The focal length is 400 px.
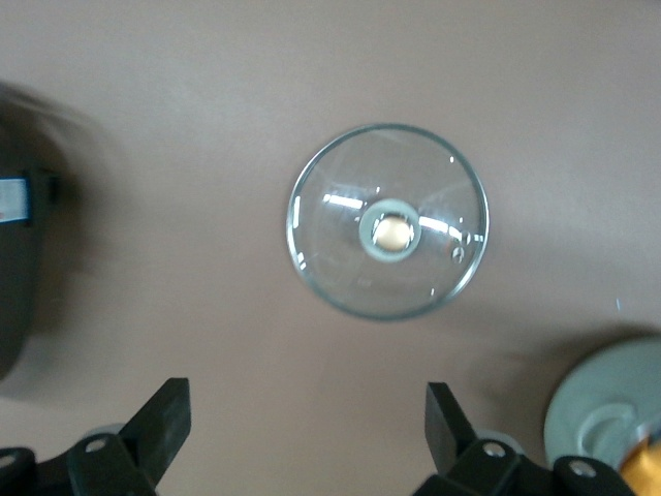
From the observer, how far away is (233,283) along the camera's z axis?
51.5 centimetres

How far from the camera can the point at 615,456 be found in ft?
1.301

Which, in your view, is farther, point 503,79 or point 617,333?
point 617,333

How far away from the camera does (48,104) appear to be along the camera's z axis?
478mm

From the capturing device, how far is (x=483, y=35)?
17.52 inches

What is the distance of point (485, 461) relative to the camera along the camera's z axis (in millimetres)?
101

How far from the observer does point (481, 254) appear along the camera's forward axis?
0.494 m

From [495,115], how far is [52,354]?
0.655 meters

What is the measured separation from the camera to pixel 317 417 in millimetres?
550

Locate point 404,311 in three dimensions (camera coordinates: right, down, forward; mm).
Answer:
(90, 76, 513)

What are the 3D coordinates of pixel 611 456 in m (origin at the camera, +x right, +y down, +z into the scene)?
(0.280, 0.205, 0.399)

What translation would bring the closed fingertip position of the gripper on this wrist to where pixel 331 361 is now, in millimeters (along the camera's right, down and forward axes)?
(7, 82, 368)

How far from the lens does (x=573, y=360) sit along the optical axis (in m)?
0.517

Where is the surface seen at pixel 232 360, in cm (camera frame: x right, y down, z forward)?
(-13.6, 14.5, 53.7)

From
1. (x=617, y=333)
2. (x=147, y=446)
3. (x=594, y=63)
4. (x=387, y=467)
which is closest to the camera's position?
(x=147, y=446)

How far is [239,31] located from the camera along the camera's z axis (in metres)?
0.453

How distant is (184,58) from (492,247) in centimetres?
43.0

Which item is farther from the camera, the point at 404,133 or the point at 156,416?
the point at 404,133

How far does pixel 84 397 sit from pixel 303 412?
310mm

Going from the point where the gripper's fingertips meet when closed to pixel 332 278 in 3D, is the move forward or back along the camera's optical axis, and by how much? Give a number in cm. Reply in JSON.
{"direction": "forward", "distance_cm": 34.4}

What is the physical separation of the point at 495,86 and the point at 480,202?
0.434 ft

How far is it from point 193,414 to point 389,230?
1.236 ft

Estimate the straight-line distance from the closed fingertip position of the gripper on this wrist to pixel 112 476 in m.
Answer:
0.087

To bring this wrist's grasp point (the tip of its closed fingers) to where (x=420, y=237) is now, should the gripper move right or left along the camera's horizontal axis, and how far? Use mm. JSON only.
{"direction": "right", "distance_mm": 118}

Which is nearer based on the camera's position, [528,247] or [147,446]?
[147,446]

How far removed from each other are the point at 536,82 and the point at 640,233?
22.3 cm

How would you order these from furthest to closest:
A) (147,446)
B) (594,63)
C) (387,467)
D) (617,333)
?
(387,467) → (617,333) → (594,63) → (147,446)
